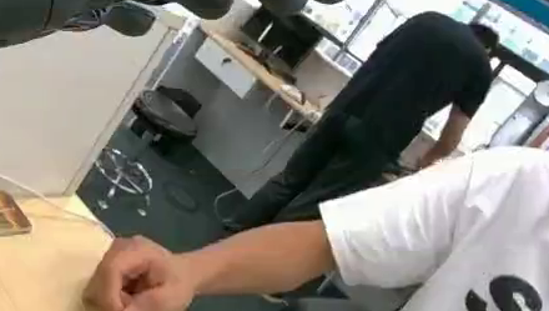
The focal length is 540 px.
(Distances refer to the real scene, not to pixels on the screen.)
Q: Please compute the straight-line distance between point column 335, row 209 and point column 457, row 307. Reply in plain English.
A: Estimated: 6.5 inches.
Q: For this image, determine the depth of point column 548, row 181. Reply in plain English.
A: 23.1 inches or so.
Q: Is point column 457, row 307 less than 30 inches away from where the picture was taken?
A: yes
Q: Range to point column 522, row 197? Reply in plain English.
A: Depth: 23.3 inches.
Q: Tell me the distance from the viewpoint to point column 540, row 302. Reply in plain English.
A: About 22.0 inches from the camera.
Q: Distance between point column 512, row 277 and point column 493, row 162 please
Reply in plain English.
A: Somewhere around 4.9 inches.
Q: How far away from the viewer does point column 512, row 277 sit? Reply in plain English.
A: It's 22.7 inches away.
